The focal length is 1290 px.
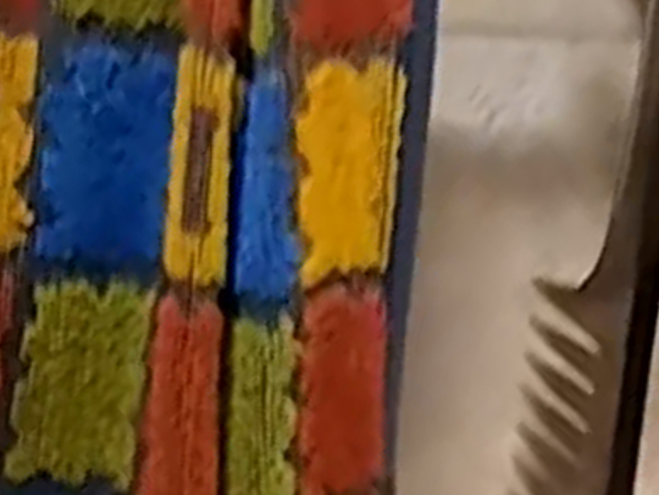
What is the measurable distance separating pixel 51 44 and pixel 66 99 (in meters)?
0.01

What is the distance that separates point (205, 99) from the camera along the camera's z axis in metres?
0.25

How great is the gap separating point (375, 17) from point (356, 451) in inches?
3.50

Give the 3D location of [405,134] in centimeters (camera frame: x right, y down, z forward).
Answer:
(1.5, -2.2, 26.0)

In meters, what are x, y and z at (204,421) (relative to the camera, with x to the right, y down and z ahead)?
(-0.025, 0.034, 0.252)

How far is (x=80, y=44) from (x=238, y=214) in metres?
0.05

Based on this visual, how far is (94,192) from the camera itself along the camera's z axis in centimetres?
26.5

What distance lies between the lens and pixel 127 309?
0.900 feet

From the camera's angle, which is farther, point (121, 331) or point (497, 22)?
point (497, 22)

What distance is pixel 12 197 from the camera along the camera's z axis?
0.26m

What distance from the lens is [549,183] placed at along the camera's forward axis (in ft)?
1.18

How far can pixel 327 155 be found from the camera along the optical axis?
0.27 m

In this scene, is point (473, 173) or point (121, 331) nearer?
point (121, 331)

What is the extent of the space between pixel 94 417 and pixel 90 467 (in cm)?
1.1

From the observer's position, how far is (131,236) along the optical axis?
274 mm

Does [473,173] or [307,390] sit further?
[473,173]

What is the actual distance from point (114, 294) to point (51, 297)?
0.049ft

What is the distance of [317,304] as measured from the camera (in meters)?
0.27

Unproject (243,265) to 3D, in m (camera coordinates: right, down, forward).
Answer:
(-0.017, 0.004, 0.260)

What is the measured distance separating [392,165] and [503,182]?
10.2 centimetres

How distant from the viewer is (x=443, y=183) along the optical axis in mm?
358
